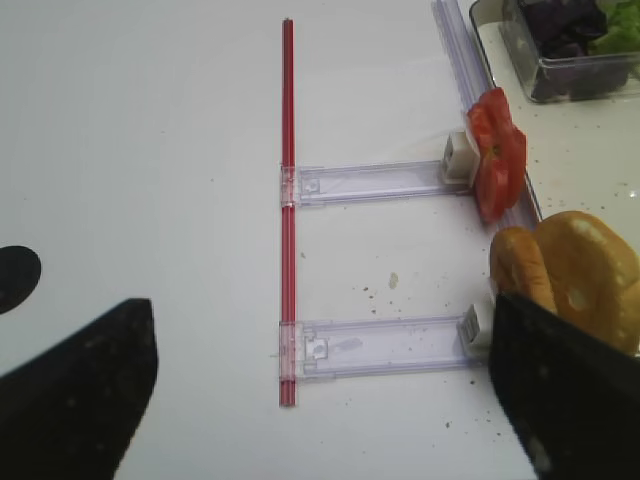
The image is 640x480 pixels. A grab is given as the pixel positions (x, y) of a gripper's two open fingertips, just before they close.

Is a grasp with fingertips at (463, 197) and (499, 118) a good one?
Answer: No

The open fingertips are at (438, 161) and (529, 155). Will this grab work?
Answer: Yes

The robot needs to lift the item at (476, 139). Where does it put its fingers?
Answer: [[433, 142], [531, 167]]

